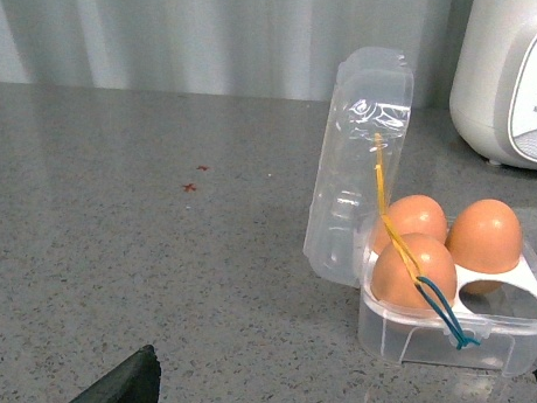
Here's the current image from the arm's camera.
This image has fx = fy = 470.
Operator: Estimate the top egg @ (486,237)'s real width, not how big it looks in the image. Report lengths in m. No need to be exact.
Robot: around 0.04 meters
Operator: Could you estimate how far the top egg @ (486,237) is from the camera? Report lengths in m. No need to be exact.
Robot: around 0.25 meters
